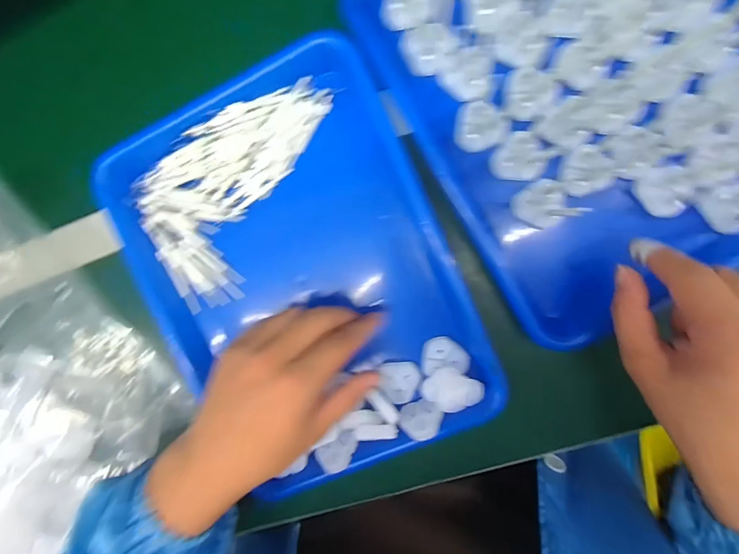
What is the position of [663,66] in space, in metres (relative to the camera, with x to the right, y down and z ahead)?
(0.208, -0.149, 0.258)

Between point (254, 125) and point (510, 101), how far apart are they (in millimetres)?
204

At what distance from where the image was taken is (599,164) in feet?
0.906

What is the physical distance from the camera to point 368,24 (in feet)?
0.903

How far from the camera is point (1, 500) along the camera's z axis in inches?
12.63

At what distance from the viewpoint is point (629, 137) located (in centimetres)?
27.0

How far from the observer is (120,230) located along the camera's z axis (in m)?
0.318

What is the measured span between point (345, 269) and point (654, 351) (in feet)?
0.755

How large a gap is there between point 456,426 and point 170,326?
263mm

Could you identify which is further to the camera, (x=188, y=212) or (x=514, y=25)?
(x=188, y=212)

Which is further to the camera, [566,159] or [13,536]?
[13,536]

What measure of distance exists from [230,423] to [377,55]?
0.287 meters

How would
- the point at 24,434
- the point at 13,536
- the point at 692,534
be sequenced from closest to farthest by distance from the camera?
the point at 692,534 → the point at 24,434 → the point at 13,536

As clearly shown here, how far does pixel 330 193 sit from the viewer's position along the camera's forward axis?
0.315 m

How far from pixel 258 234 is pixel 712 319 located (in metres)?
0.313

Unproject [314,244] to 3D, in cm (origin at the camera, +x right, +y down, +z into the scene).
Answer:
(-4.9, -2.9, 32.6)

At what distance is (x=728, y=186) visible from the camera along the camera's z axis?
0.274m

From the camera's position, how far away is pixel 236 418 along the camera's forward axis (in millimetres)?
243

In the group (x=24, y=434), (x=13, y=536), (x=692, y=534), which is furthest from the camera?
(x=13, y=536)

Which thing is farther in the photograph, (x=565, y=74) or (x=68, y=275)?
(x=68, y=275)

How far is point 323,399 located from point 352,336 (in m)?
0.050

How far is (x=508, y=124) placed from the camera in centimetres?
28.0

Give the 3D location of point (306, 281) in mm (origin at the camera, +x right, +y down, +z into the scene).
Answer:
(-57, 4, 333)
